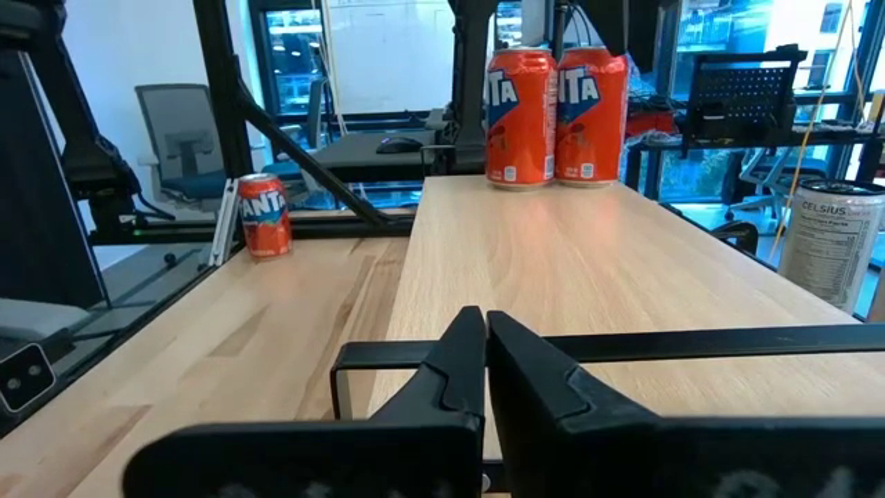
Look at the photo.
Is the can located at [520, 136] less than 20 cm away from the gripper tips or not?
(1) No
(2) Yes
(1)
